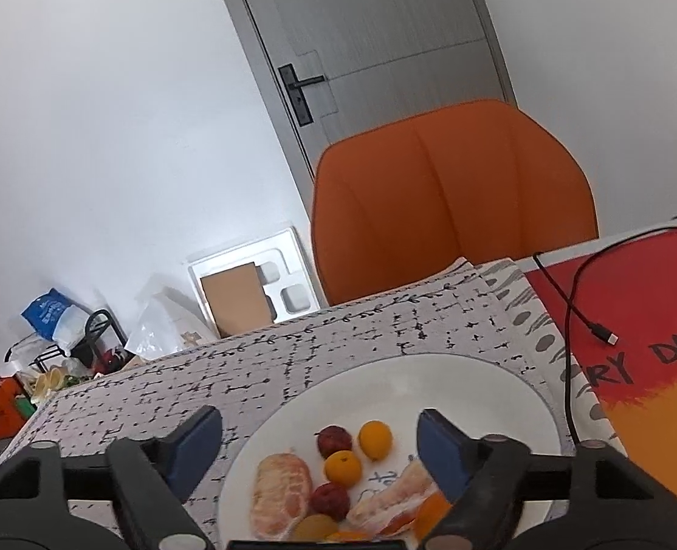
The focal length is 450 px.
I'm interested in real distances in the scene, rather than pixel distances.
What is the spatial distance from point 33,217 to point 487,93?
77.69 inches

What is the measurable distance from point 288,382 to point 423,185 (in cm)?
45.7

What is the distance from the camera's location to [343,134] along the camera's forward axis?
1.597m

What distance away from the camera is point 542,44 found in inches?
44.09

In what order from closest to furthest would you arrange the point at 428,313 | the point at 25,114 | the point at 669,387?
the point at 669,387, the point at 428,313, the point at 25,114

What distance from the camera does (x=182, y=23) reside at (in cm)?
143.3

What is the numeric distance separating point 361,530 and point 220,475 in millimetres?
144

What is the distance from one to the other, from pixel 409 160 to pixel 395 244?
0.148 m

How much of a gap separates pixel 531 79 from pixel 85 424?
151.9 centimetres

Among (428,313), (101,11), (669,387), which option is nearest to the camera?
(669,387)

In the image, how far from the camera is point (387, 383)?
0.320 metres

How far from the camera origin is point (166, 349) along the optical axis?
164.6 cm

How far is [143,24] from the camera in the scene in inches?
56.13

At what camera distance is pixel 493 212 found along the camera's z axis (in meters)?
0.731

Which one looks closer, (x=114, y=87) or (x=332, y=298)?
(x=332, y=298)

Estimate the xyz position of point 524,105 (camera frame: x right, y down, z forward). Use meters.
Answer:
(0.668, -0.614, 1.454)

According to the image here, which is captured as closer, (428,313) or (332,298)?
(428,313)

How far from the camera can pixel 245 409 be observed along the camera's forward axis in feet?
1.283

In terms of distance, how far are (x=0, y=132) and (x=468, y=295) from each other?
208.7cm

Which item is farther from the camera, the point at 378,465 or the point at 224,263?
the point at 224,263

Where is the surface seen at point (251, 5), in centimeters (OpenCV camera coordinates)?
(-30.0, -98.0, 141.0)

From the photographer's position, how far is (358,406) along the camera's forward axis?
1.044ft

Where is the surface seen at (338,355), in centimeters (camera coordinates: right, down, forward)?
(0.0, 7.4, 41.6)
